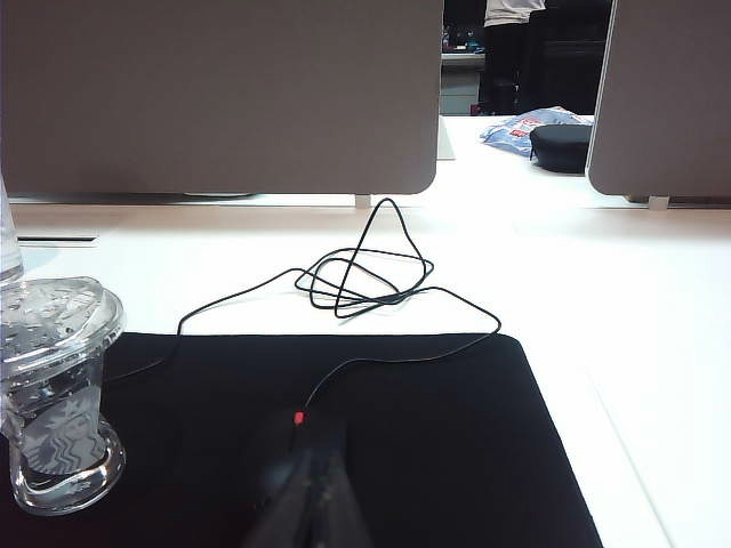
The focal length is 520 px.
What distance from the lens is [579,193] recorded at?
0.776 meters

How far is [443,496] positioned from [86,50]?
0.673 meters

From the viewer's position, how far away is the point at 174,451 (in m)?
0.317

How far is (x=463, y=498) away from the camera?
28.3cm

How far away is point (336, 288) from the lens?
51.5 cm

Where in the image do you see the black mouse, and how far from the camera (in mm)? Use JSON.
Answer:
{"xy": [286, 450], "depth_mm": 281}

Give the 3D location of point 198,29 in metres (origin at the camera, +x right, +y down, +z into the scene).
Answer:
(-0.210, -0.294, 0.631)

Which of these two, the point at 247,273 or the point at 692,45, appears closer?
the point at 247,273

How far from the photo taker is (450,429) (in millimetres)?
331

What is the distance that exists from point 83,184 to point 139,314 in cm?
36.8

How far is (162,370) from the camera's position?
15.41 inches

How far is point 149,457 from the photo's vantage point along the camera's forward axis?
31.2cm

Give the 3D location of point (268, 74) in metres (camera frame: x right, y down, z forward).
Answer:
(-0.128, -0.246, 0.650)

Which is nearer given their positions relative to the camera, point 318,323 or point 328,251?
point 318,323

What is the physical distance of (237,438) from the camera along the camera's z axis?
0.325 meters

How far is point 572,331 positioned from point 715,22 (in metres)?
0.431

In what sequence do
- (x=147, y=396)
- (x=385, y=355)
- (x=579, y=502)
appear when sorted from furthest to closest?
(x=385, y=355), (x=147, y=396), (x=579, y=502)

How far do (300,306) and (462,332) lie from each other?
5.95 inches

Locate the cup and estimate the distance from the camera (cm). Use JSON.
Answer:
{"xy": [51, 393], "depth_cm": 23.8}
